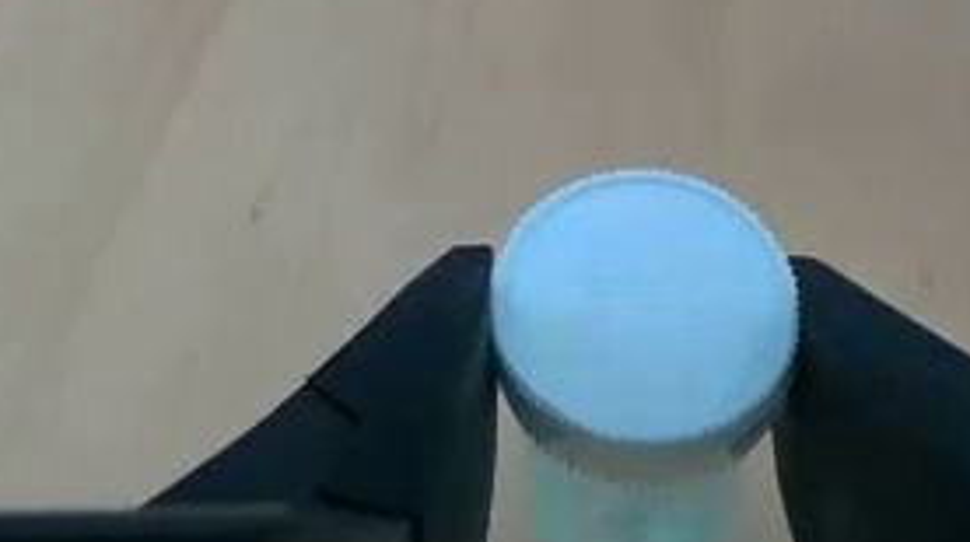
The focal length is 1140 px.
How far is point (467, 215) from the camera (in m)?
0.184
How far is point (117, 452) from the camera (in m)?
0.160
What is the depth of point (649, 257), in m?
0.099
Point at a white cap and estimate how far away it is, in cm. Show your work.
Location: (642, 284)
Opposite edges: (644, 173), (644, 477)
Size in pixels = 477 - 173 = 304 px
Actual size ≈ 2.7 cm
Distance from the camera = focal length * actual size / size in pixels = 1140 * 2.7 / 304 = 10.1 cm
